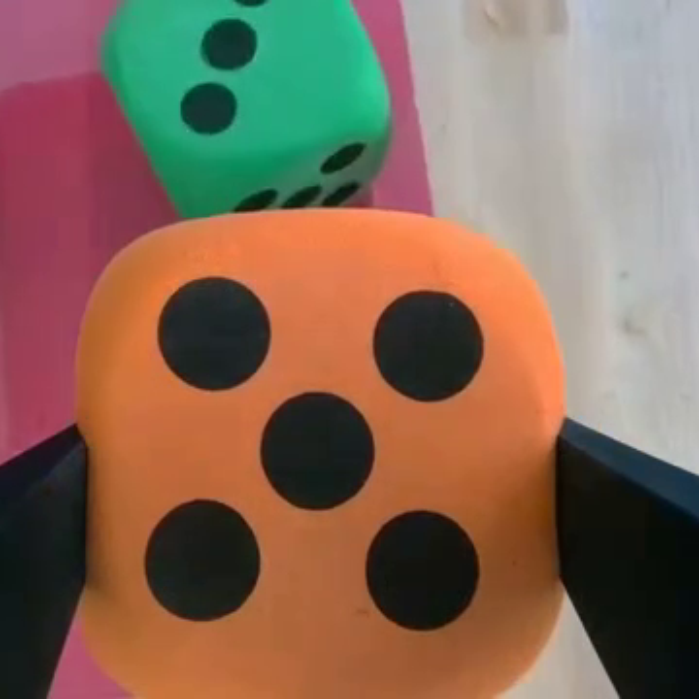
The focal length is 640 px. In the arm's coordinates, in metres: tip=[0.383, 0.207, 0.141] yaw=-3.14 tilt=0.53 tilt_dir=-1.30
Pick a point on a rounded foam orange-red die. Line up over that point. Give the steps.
Rounded foam orange-red die: pixel (321, 507)
Where the gripper would land: (330, 454)
Error right in the image ≈ -0.001 m
Error up in the image ≈ -0.007 m
Image right, in the arm's axes = (cos(yaw), sin(yaw)) = (cos(-3.14), sin(-3.14)) = (-1.000, -0.002)
Image up, in the arm's axes = (-sin(yaw), cos(yaw)) = (0.002, -1.000)
Move = error right × image right + error up × image up = -0.001 × (-1.000, -0.002) + (-0.007) × (0.002, -1.000) = (0.001, 0.007) m
Goal = tip + move = (0.383, 0.207) + (0.001, 0.007) = (0.384, 0.214) m
Length of the move = √(0.001² + 0.007²) = 0.007 m
Lined up before moving (within 0.02 m)? 0.007 < 0.02, so yes
